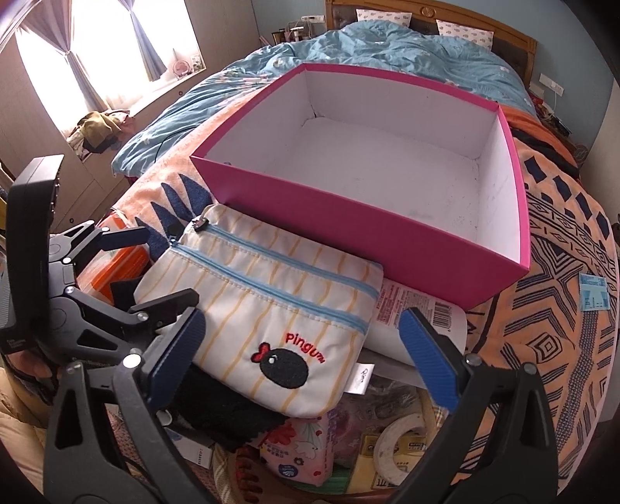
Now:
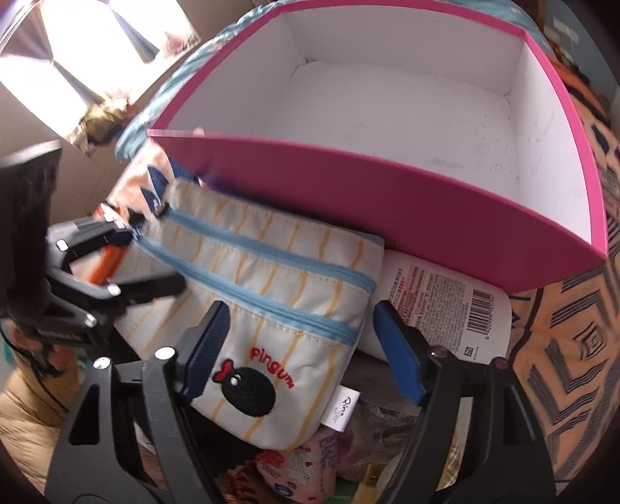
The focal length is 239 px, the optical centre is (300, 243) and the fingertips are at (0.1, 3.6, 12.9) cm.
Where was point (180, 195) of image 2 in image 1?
[219, 215]
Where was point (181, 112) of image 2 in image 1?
[218, 145]
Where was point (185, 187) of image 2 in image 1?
[224, 210]
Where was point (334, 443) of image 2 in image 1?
[336, 417]
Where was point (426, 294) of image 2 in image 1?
[400, 301]
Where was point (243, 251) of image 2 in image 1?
[276, 262]
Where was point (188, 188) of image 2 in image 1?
[226, 210]
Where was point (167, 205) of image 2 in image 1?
[207, 221]
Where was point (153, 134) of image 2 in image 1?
[195, 157]
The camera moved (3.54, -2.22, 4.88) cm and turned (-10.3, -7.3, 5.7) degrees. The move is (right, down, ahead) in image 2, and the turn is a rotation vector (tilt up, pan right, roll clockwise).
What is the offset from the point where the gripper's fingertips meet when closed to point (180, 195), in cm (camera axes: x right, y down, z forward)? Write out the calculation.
Match in image 1: (219, 215)
Lens distortion: too large to triangulate
Estimated depth ≈ 18.2 cm
Right of the camera ≈ -10.2 cm
Down from the camera ≈ -4.1 cm
Offset = (right, down, depth) - fingertips = (-10.2, -4.1, 18.2) - (0.1, 3.6, 12.9) = (-10.3, -7.7, 5.3) cm
Would the fingertips close on that exact spot? no
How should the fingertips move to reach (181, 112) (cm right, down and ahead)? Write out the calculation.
Match in image 1: (218, 145)
Lens distortion: too large to triangulate
Estimated depth ≈ 17.9 cm
Right of the camera ≈ -11.1 cm
Down from the camera ≈ -12.3 cm
Offset = (right, down, depth) - fingertips = (-11.1, -12.3, 17.9) - (0.1, 3.6, 12.9) = (-11.2, -15.9, 5.0) cm
Would the fingertips close on that exact spot? no
